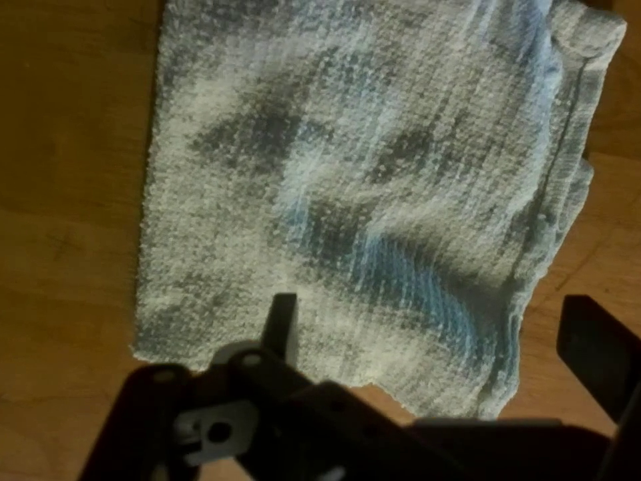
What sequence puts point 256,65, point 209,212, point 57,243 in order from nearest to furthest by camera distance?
1. point 256,65
2. point 209,212
3. point 57,243

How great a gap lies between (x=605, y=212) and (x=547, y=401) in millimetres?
109

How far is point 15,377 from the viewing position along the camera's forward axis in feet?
0.854

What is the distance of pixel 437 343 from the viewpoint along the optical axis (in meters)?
0.213

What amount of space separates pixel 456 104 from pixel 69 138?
0.166 m

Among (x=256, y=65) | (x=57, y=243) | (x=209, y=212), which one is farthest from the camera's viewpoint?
(x=57, y=243)

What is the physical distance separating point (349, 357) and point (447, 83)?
128mm

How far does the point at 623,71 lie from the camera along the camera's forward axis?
20.4 cm

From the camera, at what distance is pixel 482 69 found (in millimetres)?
193

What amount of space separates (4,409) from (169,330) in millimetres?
115

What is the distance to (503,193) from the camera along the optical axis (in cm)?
20.4

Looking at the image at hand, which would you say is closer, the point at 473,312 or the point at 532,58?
the point at 532,58

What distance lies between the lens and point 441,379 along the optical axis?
0.720ft

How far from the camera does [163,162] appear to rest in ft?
0.673

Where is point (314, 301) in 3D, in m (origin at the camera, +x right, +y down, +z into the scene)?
(-0.003, 0.027, 0.217)

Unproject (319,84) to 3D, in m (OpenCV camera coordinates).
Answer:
(0.000, -0.061, 0.191)

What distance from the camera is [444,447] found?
85mm

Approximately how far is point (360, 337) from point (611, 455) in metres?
0.150

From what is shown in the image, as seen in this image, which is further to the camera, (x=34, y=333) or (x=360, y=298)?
(x=34, y=333)

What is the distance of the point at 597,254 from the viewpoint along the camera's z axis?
0.764 ft

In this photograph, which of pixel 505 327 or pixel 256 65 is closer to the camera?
pixel 256 65

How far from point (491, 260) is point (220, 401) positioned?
14.5 cm

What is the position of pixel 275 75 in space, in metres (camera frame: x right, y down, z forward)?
(-0.017, -0.064, 0.191)
